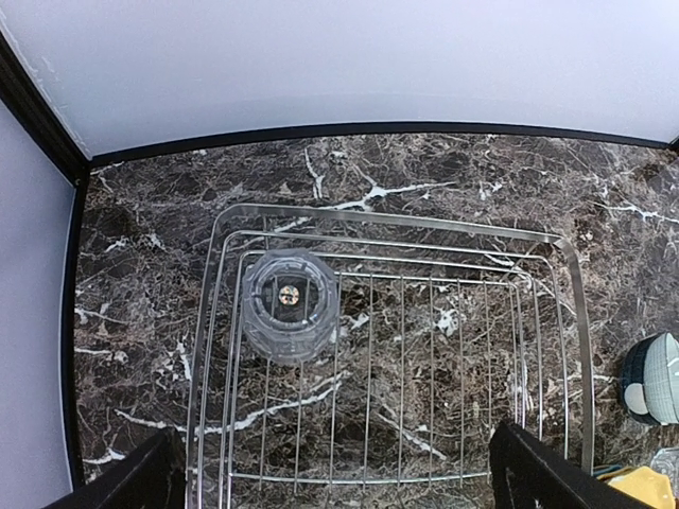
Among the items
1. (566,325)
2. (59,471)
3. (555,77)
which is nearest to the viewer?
(59,471)

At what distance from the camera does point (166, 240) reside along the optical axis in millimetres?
366

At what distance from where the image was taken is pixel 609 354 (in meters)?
0.36

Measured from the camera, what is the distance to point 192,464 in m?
0.29

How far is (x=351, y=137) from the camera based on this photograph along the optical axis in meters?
0.43

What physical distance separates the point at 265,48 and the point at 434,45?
187mm

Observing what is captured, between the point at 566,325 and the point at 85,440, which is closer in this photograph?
the point at 85,440

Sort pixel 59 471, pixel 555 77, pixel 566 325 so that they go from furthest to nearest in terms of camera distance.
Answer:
pixel 555 77
pixel 566 325
pixel 59 471

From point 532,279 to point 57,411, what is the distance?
0.58 metres

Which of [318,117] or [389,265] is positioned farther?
[318,117]

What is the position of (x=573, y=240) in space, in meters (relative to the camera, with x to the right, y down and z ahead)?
(0.324, -0.021, 0.412)

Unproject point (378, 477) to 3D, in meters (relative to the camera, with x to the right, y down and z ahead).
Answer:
(0.045, 0.209, 0.299)

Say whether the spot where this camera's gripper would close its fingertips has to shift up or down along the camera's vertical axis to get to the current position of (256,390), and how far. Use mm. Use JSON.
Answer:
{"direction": "down", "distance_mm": 72}

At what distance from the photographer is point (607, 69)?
37.9 cm

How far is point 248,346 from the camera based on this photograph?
0.34 meters

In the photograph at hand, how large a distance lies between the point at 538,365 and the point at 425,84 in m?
0.36

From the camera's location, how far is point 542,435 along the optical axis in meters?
0.32

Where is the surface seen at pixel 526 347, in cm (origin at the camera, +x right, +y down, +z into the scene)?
(21.7, 10.1, 35.6)

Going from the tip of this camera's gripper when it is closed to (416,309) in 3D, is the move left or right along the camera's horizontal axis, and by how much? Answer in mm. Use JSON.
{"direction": "right", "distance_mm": 85}

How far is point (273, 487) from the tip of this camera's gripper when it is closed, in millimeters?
259

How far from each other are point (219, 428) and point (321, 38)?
399mm

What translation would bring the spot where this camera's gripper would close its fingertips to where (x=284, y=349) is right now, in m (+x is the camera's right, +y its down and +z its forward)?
(-0.032, 0.007, 0.140)

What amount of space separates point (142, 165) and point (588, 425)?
0.62 m

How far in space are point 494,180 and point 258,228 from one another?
30.1 centimetres

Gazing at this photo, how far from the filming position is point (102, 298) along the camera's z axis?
33.6 centimetres

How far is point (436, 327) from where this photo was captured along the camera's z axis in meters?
0.36

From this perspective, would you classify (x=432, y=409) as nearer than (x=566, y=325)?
Yes
